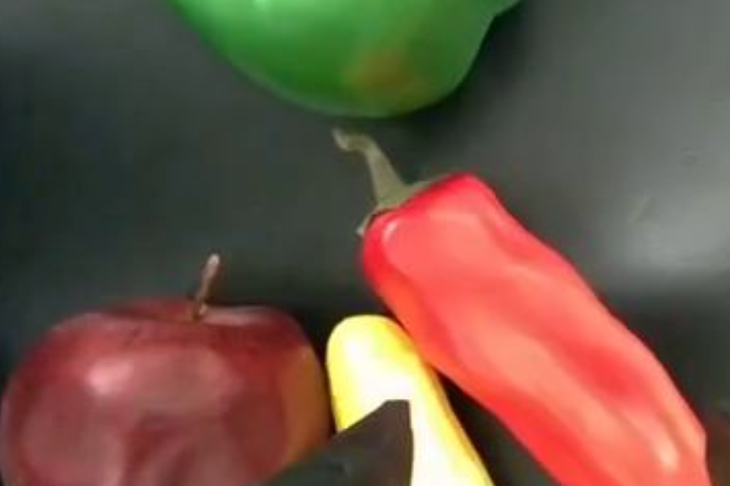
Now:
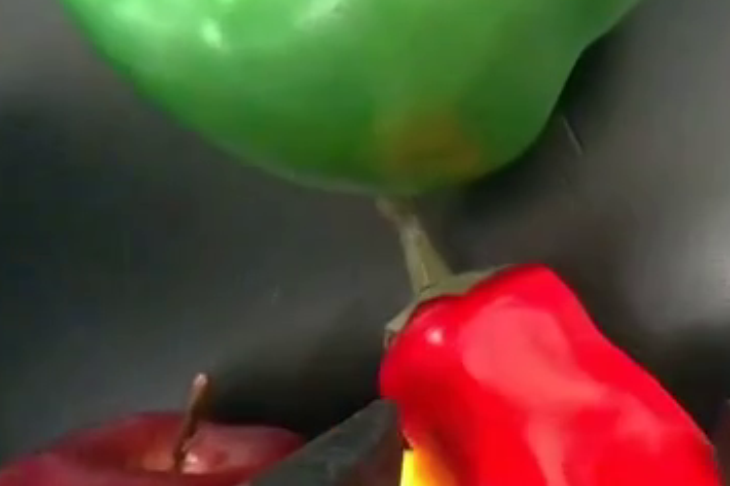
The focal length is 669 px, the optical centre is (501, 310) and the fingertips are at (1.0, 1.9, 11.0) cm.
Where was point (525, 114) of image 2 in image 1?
[457, 56]
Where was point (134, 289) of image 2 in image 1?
[134, 203]
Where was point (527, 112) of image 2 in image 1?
[458, 55]
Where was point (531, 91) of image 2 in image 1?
[460, 39]
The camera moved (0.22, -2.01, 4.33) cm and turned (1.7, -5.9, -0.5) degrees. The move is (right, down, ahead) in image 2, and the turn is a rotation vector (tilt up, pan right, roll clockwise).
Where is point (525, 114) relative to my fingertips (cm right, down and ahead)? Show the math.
In image 1: (457, 56)
Lens distortion: small
Without the rotation = (457, 56) rotated by (-1.7, 5.9, 0.5) degrees = (528, 79)
Parallax in y = 79 - 114 = -35 px
Pixels from centre = 79 - 310 = -231 px
Depth = (focal length * move down - pixels from centre * move ahead) / parallax = (669 * (-2.01) - (-231) * 4.33) / (-35) = (-1344.69 - (-1000.23)) / (-35) = -344.46 / (-35) = 9.8 cm
Right of the camera = (x - centre x) * depth / focal length = (525 - 501) * 9.8 / 669 = 0.4 cm
Down from the camera = (y - centre y) * depth / focal length = (114 - 310) * 9.8 / 669 = -2.9 cm
Offset = (right, down, depth) - fingertips = (0.4, -2.9, 9.8) - (1.0, 1.9, 11.0) = (-0.6, -4.8, -1.2) cm
If I closed now, would that point be between the fingertips? no
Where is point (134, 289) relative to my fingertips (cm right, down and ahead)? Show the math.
In image 1: (134, 203)
Lens distortion: small
Without the rotation = (134, 203) rotated by (-1.7, 5.9, 0.5) degrees = (221, 225)
Parallax in x = 221 - 134 = 87 px
Pixels from centre = 221 - 501 = -280 px
Depth = (focal length * move right - pixels from centre * move ahead) / parallax = (669 * 0.22 - (-280) * 4.33) / 87 = (147.18 - (-1212.4)) / 87 = 1359.58 / 87 = 15.6 cm
Right of the camera = (x - centre x) * depth / focal length = (134 - 501) * 15.6 / 669 = -8.6 cm
Down from the camera = (y - centre y) * depth / focal length = (289 - 310) * 15.6 / 669 = -0.5 cm
Offset = (right, down, depth) - fingertips = (-8.6, -0.5, 15.6) - (1.0, 1.9, 11.0) = (-9.6, -2.4, 4.6) cm
If I closed now, would that point be between the fingertips? no
